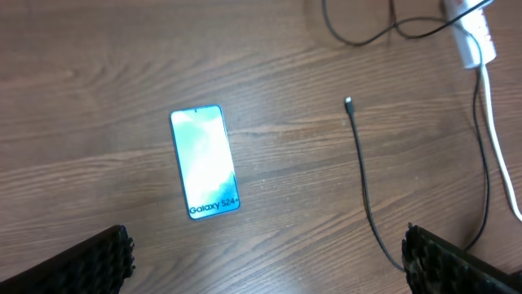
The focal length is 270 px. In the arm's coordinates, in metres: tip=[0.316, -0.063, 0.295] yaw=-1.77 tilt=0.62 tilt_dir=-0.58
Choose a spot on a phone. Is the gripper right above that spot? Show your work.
Phone: pixel (207, 174)
Where the gripper would land: (208, 193)
Gap right in the picture ~ -0.003 m
Gap up in the picture ~ 0.028 m
Picture right, in the arm's axes = (cos(yaw), sin(yaw)) = (cos(-1.77), sin(-1.77)) = (-0.198, -0.980)
Picture up, in the arm's axes = (-sin(yaw), cos(yaw)) = (0.980, -0.198)
Move = gap right * picture right + gap up * picture up = -0.003 * (-0.198, -0.980) + 0.028 * (0.980, -0.198) = (0.028, -0.003) m
Goal = tip + move = (0.316, -0.063) + (0.028, -0.003) = (0.344, -0.066) m
Length of the move = sqrt(0.028**2 + (-0.003)**2) = 0.028 m
Lined up (within 0.02 m)? 0.028 >= 0.02, so no
